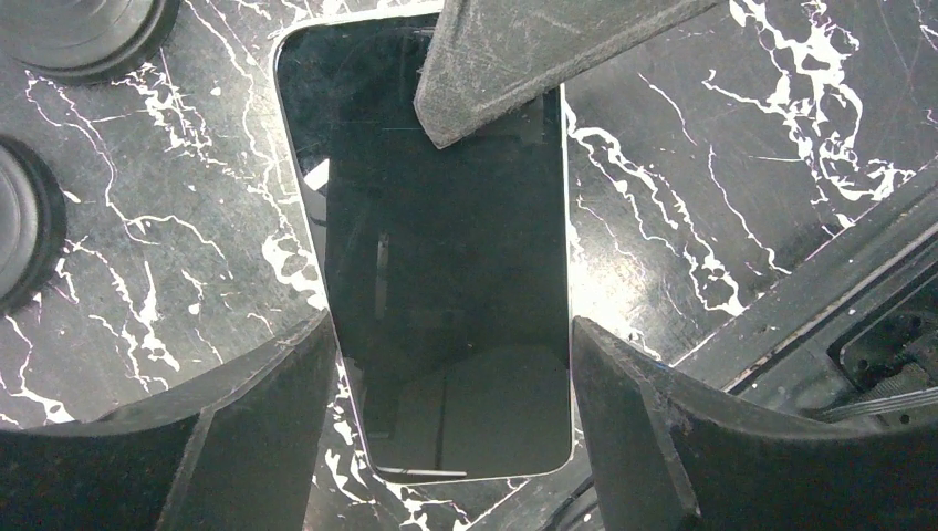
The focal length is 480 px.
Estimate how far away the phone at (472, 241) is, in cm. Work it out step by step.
Physical size ≈ 7.0 cm
Edges: (321, 267), (566, 225)
Apparent size = √((566 - 321)² + (267 - 225)²) = 249 px
Depth = focal length · physical size / apparent size = 480 · 7.0 / 249 = 13.5 cm
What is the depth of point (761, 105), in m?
0.28
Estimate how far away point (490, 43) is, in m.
0.10
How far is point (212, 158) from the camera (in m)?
0.28
